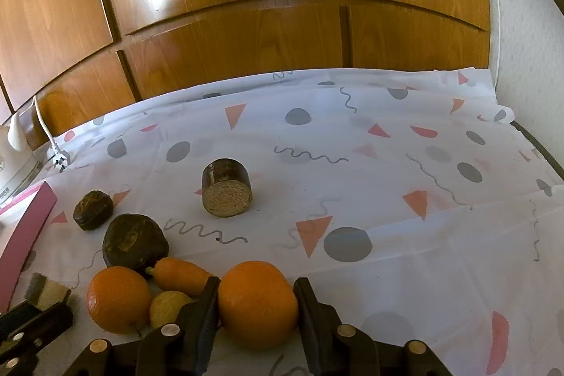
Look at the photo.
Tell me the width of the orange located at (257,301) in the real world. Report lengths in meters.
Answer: I'd estimate 0.033 meters.
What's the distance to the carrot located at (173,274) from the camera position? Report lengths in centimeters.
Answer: It's roughly 12.6 centimeters from the lens.
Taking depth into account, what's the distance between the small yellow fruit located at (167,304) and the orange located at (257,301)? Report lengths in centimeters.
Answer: 4.6 centimeters
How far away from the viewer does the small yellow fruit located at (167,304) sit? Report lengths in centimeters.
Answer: I'd estimate 10.7 centimeters.
